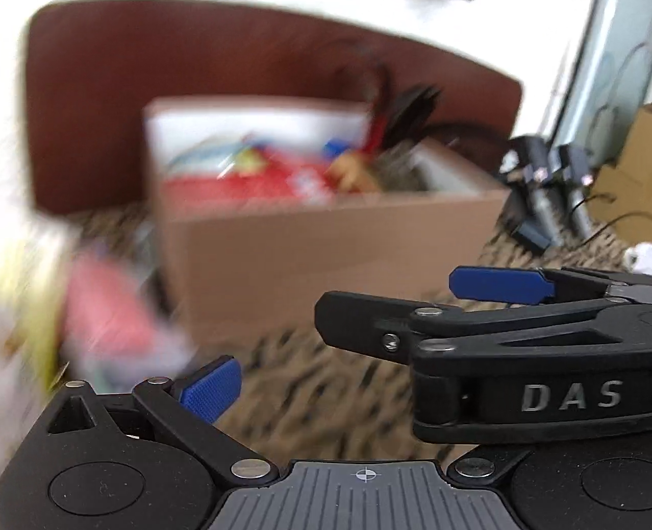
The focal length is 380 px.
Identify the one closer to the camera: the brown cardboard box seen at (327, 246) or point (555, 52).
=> the brown cardboard box seen at (327, 246)
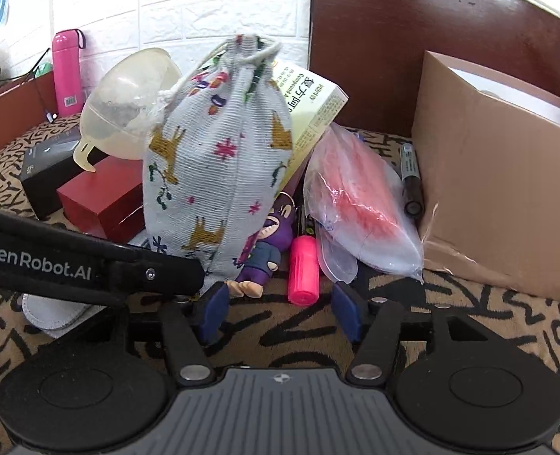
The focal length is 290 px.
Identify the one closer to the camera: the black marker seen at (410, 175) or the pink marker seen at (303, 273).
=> the pink marker
